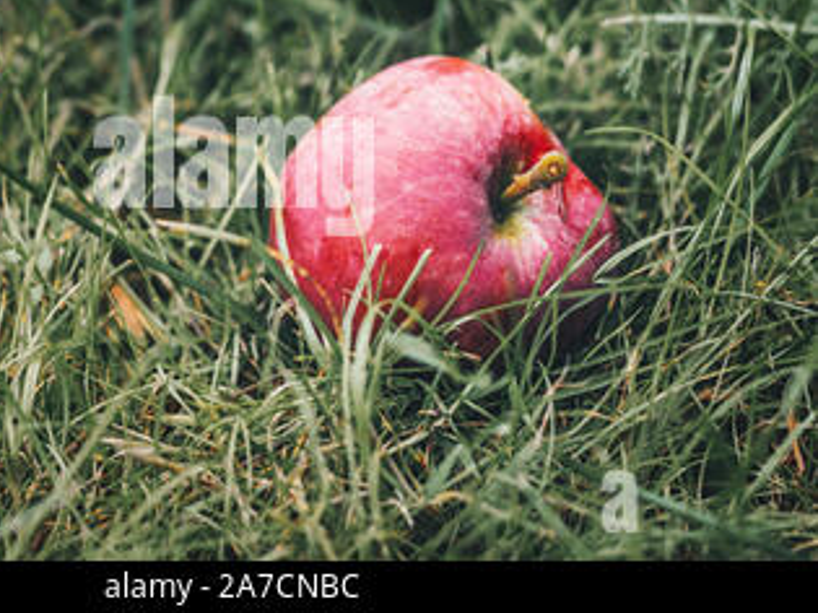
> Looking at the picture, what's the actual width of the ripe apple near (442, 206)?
7.5 cm
